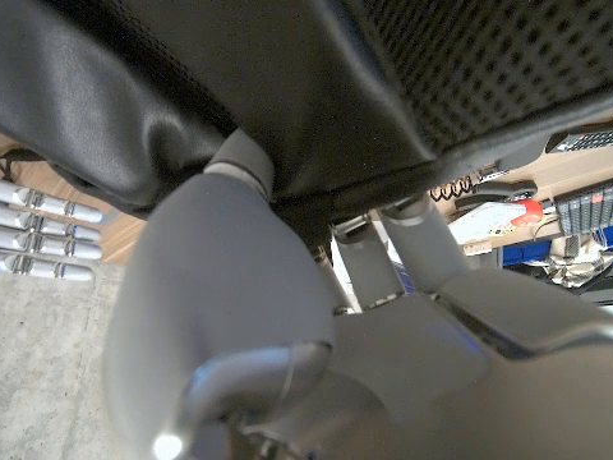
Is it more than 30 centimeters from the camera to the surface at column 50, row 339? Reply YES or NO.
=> YES
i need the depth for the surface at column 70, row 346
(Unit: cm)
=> about 60.8 centimeters
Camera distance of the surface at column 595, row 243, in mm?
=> about 1109 millimeters
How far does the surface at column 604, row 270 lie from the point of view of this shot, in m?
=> about 1.290 meters
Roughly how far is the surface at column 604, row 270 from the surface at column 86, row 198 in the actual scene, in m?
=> about 1.832 meters
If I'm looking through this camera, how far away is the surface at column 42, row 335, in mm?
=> about 572 millimeters
